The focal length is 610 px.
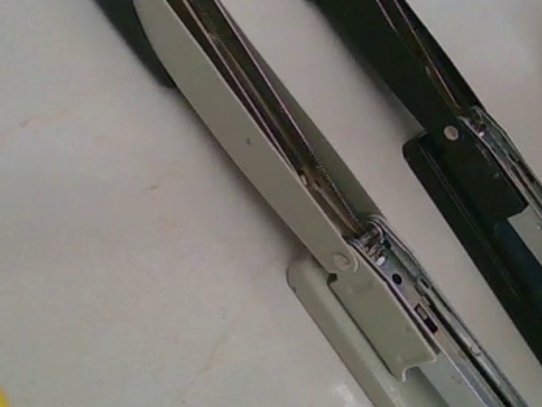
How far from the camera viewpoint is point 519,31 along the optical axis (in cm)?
35.0

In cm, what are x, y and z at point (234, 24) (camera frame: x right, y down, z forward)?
(-1.2, -5.9, 20.0)

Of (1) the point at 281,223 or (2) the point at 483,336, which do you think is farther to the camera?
(2) the point at 483,336

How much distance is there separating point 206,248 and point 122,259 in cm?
2.8

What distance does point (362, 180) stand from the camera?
24.1 centimetres

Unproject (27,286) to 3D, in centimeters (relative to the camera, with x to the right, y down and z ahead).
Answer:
(-6.5, 2.2, 16.2)

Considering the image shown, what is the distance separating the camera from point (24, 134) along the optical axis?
177 millimetres

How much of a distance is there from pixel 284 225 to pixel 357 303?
0.121 ft

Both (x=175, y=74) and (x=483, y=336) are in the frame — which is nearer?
(x=175, y=74)

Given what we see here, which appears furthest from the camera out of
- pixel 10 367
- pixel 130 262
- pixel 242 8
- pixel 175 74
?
pixel 242 8

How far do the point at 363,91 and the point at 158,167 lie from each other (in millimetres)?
106

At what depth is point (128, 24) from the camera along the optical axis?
0.662 feet

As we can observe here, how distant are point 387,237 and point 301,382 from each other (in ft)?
0.175

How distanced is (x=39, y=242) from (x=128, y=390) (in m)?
0.047

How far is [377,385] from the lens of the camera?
20.1cm

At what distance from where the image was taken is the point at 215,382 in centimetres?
17.9

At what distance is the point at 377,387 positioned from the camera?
0.201m

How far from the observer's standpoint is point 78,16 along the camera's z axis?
0.660 feet

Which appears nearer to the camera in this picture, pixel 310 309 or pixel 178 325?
pixel 178 325

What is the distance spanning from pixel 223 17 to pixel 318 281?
0.298ft

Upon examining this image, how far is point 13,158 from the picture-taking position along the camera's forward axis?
173mm

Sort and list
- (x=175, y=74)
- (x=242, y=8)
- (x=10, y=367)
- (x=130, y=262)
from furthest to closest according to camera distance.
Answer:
(x=242, y=8) > (x=175, y=74) > (x=130, y=262) > (x=10, y=367)

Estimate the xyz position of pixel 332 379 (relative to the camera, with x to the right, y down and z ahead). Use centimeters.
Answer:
(2.0, 5.7, 20.0)
